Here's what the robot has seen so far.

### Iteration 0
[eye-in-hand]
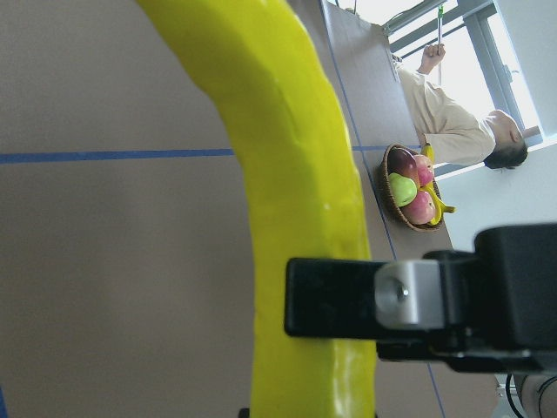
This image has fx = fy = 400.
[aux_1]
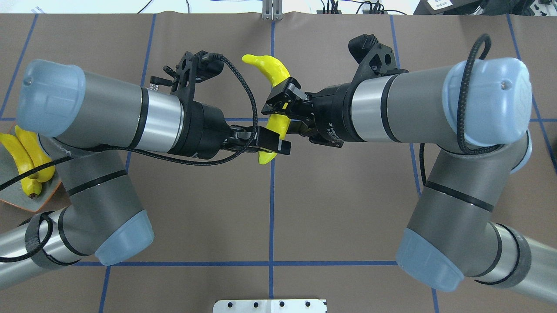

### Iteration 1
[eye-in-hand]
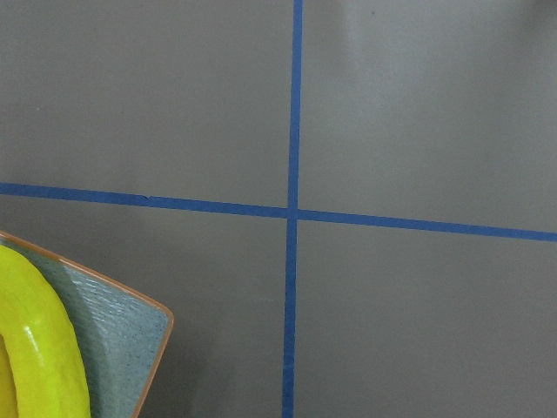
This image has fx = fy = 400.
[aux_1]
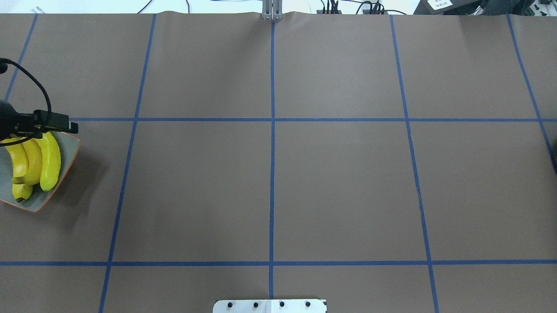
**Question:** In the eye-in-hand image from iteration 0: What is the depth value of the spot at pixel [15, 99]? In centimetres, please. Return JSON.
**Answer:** {"value_cm": 41.7}

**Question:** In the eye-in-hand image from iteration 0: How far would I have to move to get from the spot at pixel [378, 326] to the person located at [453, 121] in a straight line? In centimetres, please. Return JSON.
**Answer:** {"value_cm": 181.3}

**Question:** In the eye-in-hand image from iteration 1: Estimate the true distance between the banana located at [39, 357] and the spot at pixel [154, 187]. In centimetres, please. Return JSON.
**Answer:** {"value_cm": 16.6}

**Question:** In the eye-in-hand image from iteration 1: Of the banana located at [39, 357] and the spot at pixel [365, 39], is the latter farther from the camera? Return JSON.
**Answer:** {"value": true}

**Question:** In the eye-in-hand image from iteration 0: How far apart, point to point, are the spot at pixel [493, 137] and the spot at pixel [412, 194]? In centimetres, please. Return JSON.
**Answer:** {"value_cm": 97.9}

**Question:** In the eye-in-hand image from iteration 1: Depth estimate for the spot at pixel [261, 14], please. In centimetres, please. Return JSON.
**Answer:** {"value_cm": 43.7}

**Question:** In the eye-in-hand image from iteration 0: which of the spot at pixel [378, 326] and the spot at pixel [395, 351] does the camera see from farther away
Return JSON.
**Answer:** {"value": "spot at pixel [395, 351]"}

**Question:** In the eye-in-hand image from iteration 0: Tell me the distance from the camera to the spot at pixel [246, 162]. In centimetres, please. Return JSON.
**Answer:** {"value_cm": 14.6}

